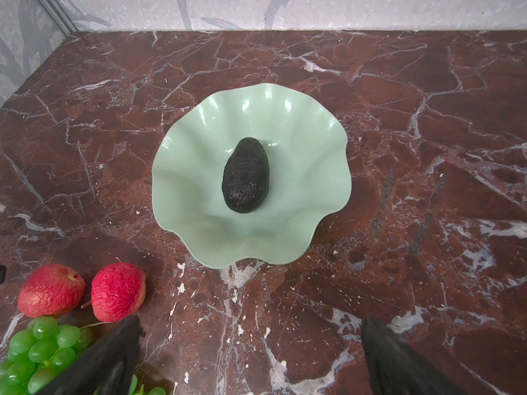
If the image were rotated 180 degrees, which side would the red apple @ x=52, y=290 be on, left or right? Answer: right
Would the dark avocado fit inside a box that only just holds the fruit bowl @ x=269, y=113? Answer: yes
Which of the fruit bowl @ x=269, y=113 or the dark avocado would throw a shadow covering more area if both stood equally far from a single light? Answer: the fruit bowl
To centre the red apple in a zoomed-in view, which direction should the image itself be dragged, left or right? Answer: right
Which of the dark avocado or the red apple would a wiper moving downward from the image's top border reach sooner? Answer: the dark avocado
